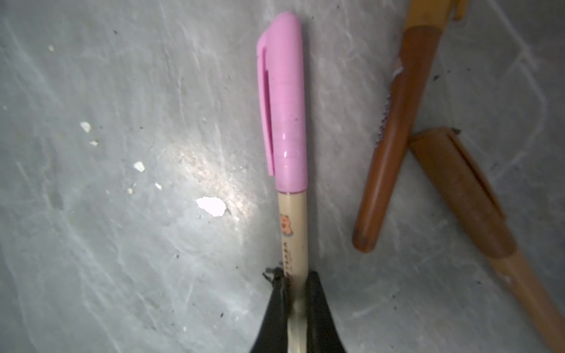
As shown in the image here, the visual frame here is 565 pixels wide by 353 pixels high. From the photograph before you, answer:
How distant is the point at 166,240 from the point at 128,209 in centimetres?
2.2

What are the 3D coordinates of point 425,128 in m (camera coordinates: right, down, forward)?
(0.053, -0.016, 0.081)

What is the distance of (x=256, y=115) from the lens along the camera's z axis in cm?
8.2

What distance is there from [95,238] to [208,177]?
6.5 cm

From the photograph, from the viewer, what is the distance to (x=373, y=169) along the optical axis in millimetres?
78

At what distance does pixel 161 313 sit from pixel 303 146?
0.365ft

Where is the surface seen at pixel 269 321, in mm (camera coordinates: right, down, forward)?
(-9, 46, 64)

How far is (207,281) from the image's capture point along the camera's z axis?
9.9cm

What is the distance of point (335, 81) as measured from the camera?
7.8cm

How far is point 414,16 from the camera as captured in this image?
0.217 feet

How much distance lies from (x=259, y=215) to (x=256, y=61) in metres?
0.061

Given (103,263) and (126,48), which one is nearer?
(126,48)

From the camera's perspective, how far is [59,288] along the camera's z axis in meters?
0.102

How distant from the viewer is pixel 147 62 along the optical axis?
7.9cm

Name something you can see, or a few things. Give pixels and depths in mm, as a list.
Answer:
- pen (292,231): 79 mm
- brown cap (462,189): 75 mm

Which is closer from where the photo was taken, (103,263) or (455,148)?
(455,148)

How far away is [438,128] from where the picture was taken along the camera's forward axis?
76mm
